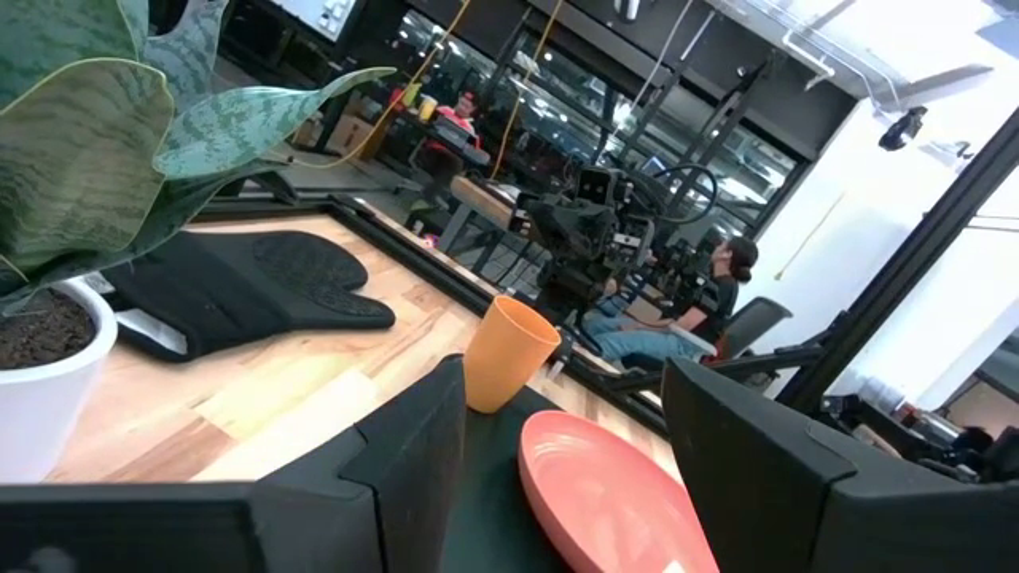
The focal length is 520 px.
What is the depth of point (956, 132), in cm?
405.8
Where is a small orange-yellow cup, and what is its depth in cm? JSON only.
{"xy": [515, 341], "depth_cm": 49.0}
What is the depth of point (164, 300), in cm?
35.7
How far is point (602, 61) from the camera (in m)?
4.316
